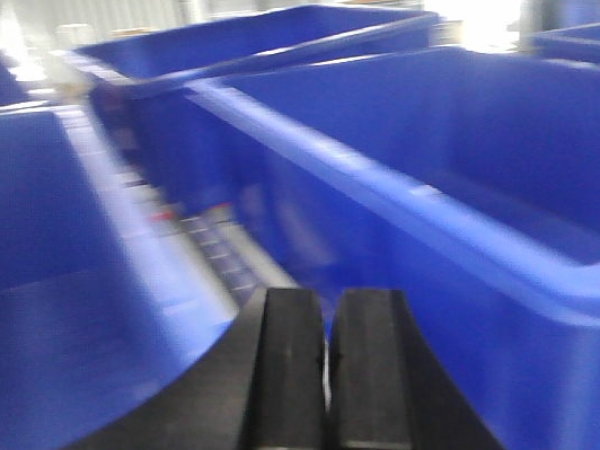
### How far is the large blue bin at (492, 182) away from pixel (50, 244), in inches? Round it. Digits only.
19

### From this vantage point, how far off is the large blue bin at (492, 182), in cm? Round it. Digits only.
67

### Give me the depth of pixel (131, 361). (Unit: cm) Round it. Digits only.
44

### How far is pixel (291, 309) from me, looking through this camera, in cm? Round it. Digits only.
11

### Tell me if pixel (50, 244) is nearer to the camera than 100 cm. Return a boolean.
true

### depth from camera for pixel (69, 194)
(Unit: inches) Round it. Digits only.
20

